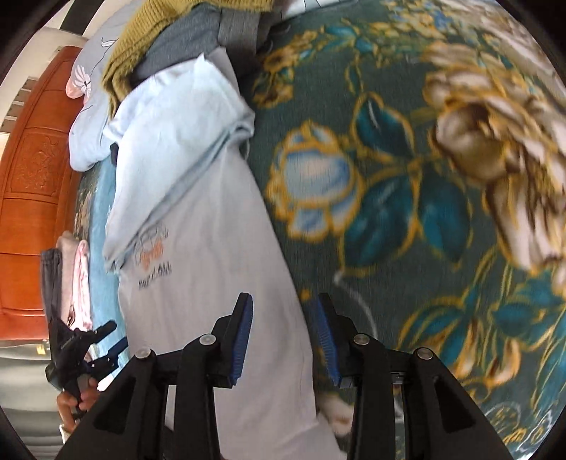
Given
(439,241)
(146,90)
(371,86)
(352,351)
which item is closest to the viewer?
(352,351)

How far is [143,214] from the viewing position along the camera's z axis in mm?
221

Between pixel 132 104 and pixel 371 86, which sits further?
pixel 132 104

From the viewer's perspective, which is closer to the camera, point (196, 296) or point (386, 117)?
point (386, 117)

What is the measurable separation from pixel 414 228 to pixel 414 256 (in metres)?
0.017

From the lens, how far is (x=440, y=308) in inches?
3.86

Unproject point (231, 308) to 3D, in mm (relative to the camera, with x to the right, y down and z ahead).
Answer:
(-42, 53, 168)

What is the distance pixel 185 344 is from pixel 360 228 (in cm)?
20.5

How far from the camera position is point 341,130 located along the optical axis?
136mm

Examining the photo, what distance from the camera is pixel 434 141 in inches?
4.03

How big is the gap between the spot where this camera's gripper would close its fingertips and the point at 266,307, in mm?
27

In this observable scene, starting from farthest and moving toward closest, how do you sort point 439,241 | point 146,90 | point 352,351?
point 146,90
point 439,241
point 352,351

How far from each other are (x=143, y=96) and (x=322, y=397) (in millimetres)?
330

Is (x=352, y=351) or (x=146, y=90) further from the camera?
(x=146, y=90)

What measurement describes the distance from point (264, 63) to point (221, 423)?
0.397 m

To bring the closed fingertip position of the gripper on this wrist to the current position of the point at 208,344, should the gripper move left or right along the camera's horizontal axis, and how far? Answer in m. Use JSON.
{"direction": "left", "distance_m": 0.029}

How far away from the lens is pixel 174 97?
0.159m

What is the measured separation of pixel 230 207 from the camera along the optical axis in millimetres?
173

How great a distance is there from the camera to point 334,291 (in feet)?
0.432

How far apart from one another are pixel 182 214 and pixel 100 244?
409 mm

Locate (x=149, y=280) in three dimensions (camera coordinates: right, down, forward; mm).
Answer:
(-170, 48, 238)

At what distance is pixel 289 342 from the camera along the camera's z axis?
14.2 centimetres

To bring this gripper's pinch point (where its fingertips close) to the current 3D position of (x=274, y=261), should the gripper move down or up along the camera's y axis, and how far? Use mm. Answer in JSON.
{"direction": "up", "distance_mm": 24}

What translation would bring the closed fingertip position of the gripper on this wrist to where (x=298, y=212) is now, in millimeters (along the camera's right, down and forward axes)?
(10, -57, 20)

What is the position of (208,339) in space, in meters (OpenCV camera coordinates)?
(-0.029, 0.038, 0.075)

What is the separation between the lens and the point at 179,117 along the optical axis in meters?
0.162

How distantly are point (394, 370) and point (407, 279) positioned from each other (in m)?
0.062
